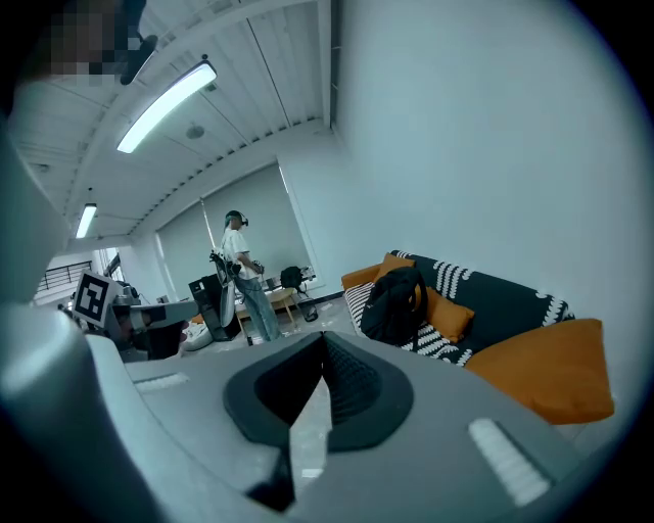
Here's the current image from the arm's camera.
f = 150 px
- Does the photo show a backpack?
- Yes
- i need the depth for the surface at x=225, y=255
- 1.51 meters
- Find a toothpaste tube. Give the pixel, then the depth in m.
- Toothpaste tube not found
